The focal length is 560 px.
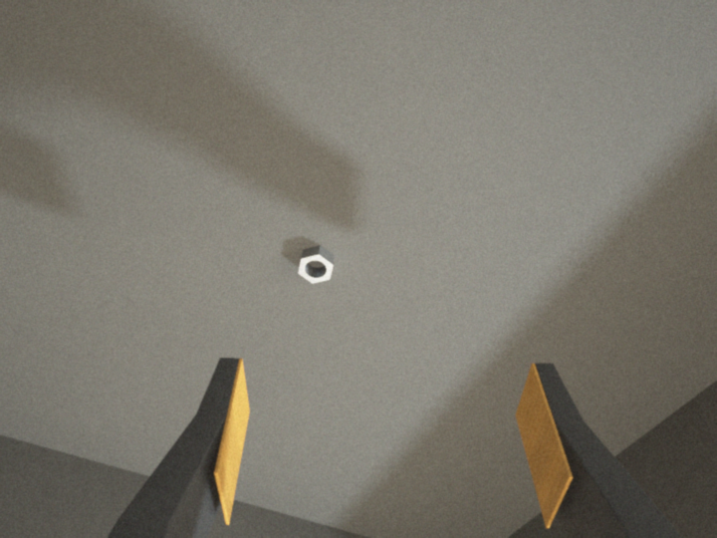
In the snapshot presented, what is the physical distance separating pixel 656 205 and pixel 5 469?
0.823 ft

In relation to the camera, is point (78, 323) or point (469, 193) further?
point (78, 323)

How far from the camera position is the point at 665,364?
194mm

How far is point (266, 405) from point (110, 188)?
10.0cm

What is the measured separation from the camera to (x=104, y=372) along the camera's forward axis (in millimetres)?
205

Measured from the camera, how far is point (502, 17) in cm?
12.8

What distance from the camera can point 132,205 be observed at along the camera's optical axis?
162 mm

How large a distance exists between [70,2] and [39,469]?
18.4 cm

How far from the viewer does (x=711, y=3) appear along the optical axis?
12.5 cm

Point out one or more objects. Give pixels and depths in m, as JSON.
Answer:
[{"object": "bin", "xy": [431, 218], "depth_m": 0.161}, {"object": "nut", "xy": [313, 271], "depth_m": 0.171}]

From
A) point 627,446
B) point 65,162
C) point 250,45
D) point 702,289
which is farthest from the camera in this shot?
point 627,446

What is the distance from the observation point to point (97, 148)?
0.151 m

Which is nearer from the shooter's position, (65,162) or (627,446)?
(65,162)

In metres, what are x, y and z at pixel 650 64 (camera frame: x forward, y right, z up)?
(0.134, 0.069, 0.049)

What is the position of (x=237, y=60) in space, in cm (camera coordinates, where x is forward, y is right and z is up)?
(13.6, -2.9, 5.0)

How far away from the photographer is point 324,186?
6.15 inches

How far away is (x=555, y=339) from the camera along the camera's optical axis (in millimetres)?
189

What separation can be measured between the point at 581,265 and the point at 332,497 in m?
0.154
